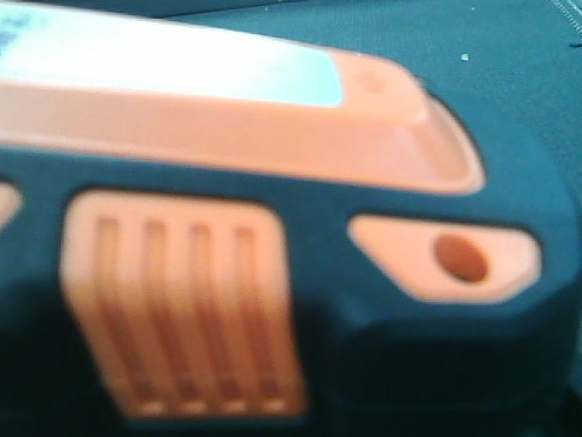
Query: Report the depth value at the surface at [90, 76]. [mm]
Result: around 68 mm
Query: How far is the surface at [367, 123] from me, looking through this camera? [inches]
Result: around 2.7 in
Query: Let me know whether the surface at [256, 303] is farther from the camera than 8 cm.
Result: no
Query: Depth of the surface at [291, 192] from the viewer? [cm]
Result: around 6.1 cm
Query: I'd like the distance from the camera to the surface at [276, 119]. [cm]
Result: around 6.7 cm
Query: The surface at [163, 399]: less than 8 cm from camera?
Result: yes
